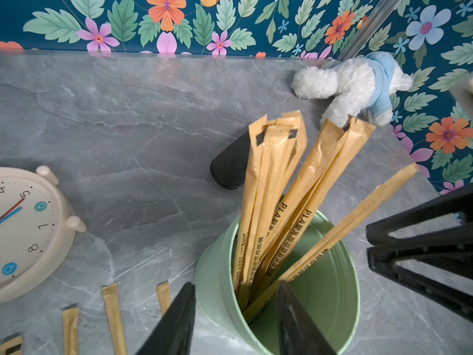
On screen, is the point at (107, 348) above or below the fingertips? below
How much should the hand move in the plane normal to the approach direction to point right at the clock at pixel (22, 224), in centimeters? left 22.1, down 4.3
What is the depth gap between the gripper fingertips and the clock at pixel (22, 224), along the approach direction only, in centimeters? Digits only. 9.8
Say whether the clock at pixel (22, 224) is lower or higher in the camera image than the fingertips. higher
